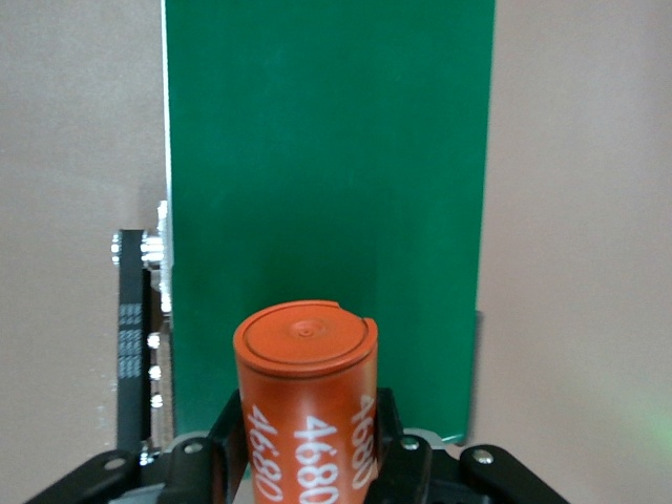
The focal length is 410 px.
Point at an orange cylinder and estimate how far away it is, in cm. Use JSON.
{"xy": [307, 354], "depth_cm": 12.4}
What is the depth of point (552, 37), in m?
0.29
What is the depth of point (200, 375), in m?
0.18
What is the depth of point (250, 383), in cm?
12.3
